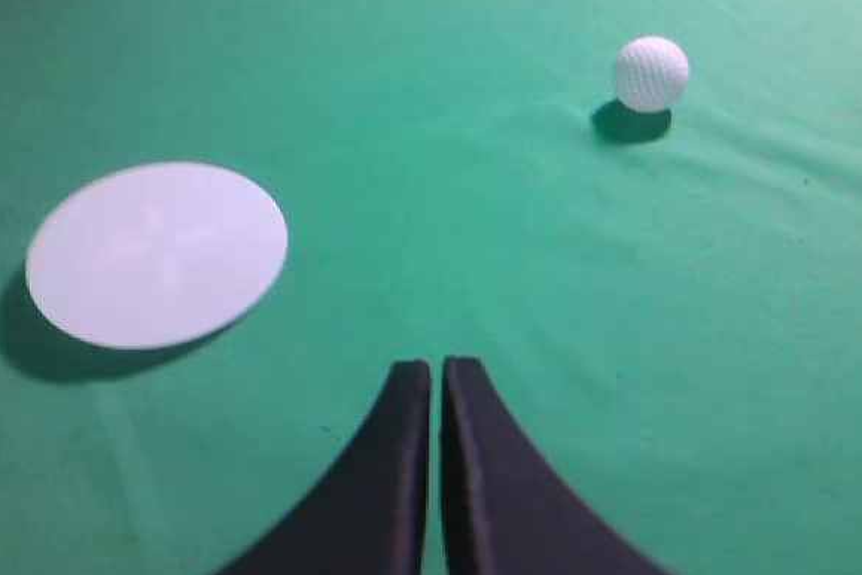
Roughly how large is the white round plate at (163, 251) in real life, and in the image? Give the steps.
Real size: about 12.0 cm
Opposite edges: (29, 255), (285, 255)
Size in the image = 285 - 29 = 256 px
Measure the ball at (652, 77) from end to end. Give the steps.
Real size: about 4.0 cm
Opposite edges: (652, 36), (652, 112)
Size in the image = 112 - 36 = 76 px
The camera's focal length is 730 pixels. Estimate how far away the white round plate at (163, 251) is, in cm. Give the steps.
Distance = focal length * real size / size in the image = 730 * 12.0 / 256 = 34.2 cm
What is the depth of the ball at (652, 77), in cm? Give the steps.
Distance = focal length * real size / size in the image = 730 * 4.0 / 76 = 38.4 cm
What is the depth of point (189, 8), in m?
0.547
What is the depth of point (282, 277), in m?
0.349
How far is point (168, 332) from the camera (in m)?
0.323
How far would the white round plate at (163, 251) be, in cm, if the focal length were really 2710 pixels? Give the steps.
Distance = focal length * real size / size in the image = 2710 * 12.0 / 256 = 127.0 cm
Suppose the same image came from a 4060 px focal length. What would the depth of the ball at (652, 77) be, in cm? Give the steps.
Distance = focal length * real size / size in the image = 4060 * 4.0 / 76 = 213.7 cm
